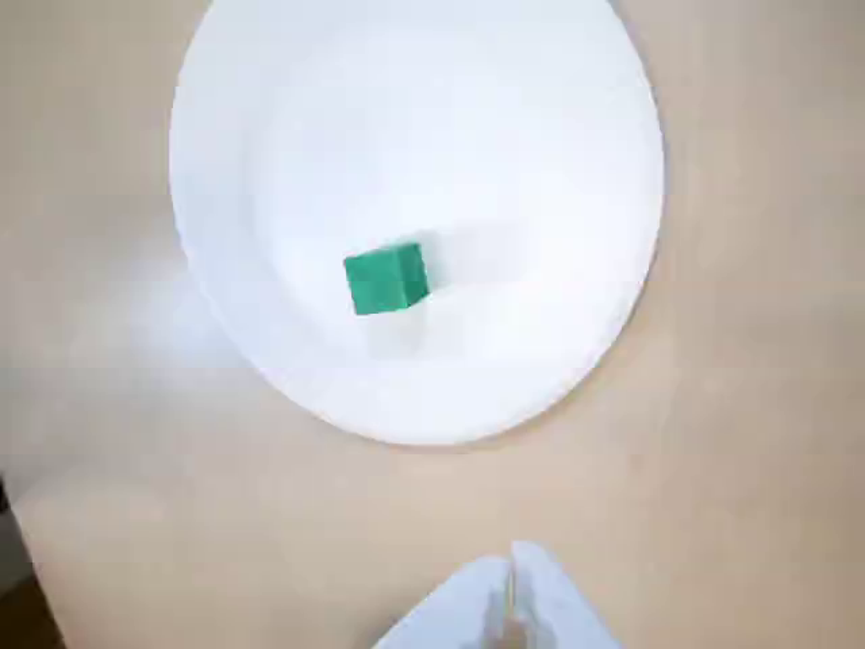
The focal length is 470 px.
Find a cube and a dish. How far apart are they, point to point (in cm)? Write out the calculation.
Cube: at (388, 280), depth ≈ 17.7 cm
Dish: at (541, 162), depth ≈ 16.1 cm
Offset across the image ≈ 6.4 cm
Depth offset = 17.7 - 16.1 = 1.6 cm
Straight-line distance = √(offset across the image² + depth offset²) = √(6.4² + 1.6²) = 6.6 cm
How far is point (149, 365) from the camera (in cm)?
25.3
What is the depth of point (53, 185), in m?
0.232
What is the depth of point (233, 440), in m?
0.253
